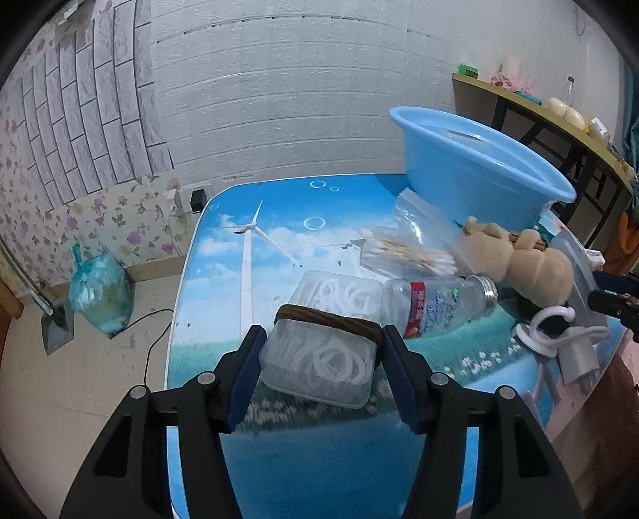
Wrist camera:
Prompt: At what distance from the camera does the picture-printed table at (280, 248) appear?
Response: Maybe 21.1 centimeters.

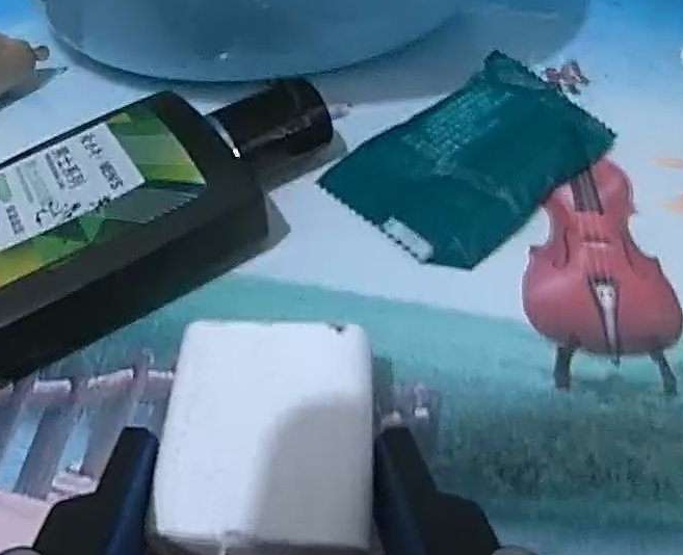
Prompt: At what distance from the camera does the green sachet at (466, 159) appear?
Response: Maybe 17.9 centimeters.

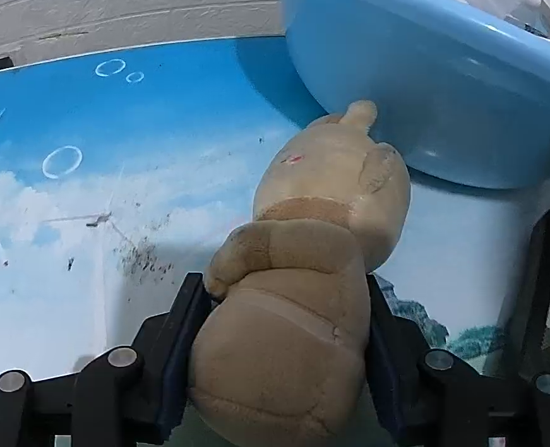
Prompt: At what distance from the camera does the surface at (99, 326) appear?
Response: Maybe 12.4 centimeters.

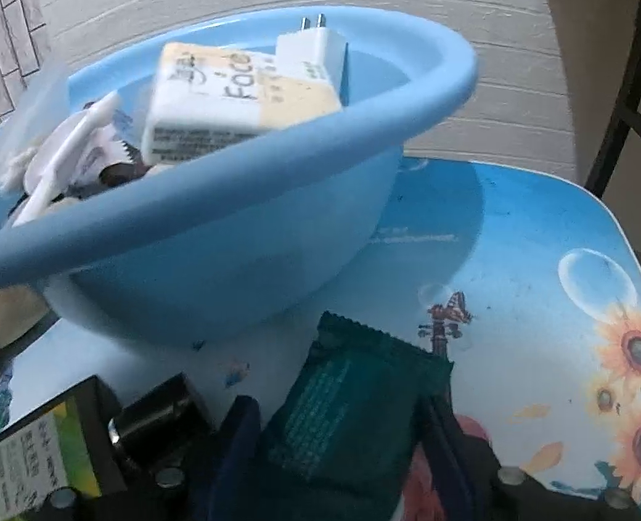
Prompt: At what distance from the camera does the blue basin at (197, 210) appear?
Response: Maybe 6.0 centimeters.

